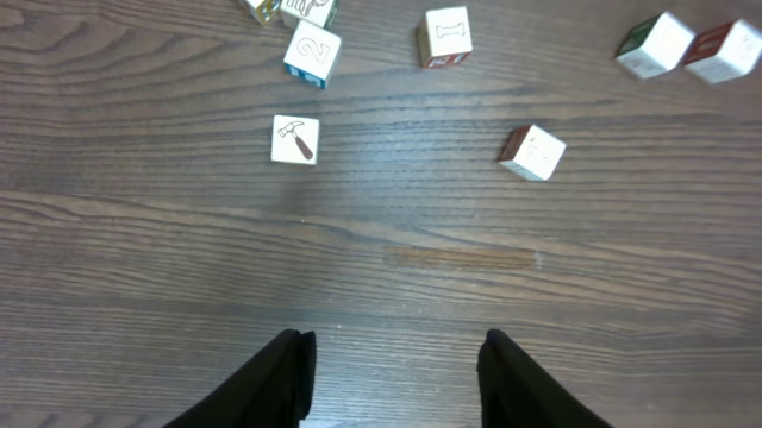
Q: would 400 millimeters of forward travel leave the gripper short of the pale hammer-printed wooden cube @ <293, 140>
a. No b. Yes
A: a
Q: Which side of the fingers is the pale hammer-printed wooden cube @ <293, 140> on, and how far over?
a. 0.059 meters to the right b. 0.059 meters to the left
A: b
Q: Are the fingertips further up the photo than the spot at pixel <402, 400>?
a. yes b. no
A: a
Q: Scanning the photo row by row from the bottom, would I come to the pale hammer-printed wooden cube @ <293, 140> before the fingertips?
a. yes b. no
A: b
